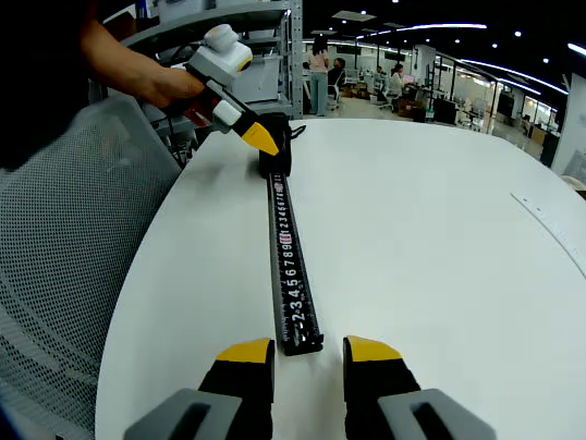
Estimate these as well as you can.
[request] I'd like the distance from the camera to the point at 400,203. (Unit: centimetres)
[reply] 25.9 centimetres
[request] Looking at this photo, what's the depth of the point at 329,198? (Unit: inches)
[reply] 10.7 inches
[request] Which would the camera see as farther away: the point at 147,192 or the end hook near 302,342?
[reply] the point at 147,192
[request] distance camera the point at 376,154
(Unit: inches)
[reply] 15.3 inches
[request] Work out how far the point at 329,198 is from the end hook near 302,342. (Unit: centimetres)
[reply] 18.2 centimetres
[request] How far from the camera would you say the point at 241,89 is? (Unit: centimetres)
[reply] 108.9 centimetres
